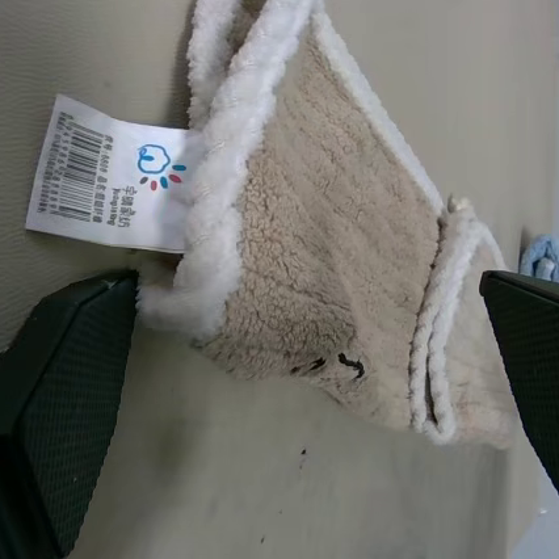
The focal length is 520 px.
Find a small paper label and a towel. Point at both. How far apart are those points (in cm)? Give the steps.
Small paper label: pixel (113, 177), depth ≈ 9.8 cm
Towel: pixel (345, 234), depth ≈ 15.6 cm
Gap across the image ≈ 5.5 cm
Depth gap = 15.6 - 9.8 = 5.8 cm
Total distance = √(gap across the image² + depth gap²) = √(5.5² + 5.8²) = 8.0 cm
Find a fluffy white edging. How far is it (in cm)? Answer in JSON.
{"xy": [188, 306], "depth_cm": 8.7}
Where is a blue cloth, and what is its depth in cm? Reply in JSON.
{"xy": [543, 260], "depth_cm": 51.7}
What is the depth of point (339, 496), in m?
0.190
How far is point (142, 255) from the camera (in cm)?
10.8
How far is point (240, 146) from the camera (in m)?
0.095
